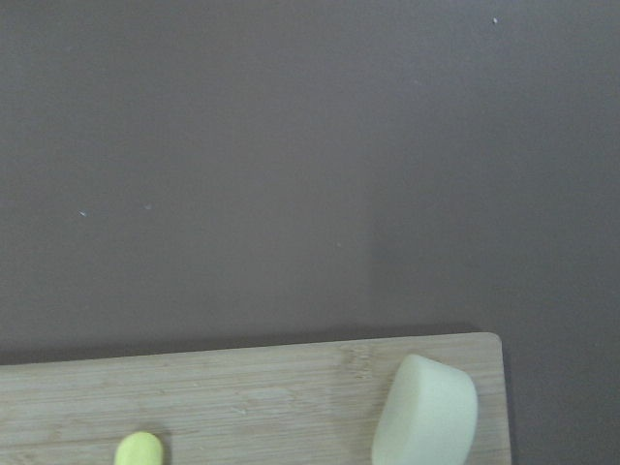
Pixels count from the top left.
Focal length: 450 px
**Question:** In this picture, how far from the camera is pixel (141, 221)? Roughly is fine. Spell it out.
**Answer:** Twenty-six centimetres.

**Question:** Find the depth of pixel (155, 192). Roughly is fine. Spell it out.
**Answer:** Twenty-seven centimetres.

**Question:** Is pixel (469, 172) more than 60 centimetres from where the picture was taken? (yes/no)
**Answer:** No.

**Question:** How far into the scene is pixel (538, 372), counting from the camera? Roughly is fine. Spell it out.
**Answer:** Twenty-eight centimetres.

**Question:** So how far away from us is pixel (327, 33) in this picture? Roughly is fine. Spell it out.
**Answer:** Twenty-nine centimetres.

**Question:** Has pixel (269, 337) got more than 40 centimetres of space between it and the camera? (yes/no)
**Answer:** No.

